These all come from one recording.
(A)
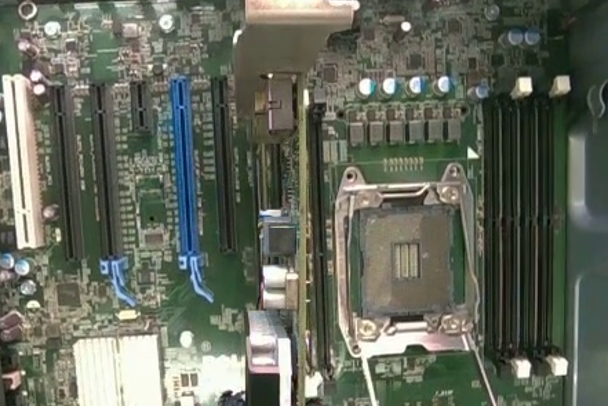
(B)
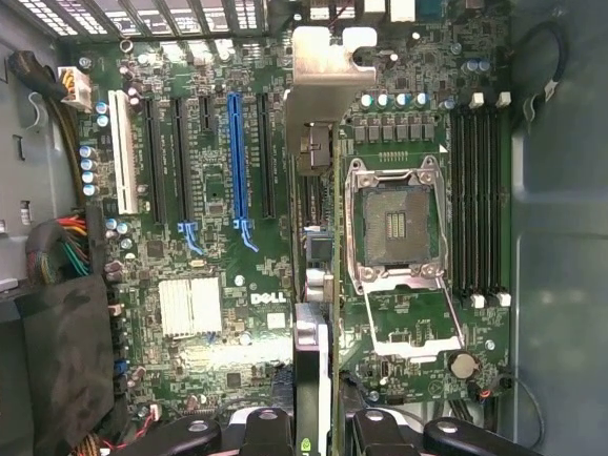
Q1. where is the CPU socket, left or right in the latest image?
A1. Right.

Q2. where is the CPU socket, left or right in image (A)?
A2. Right.

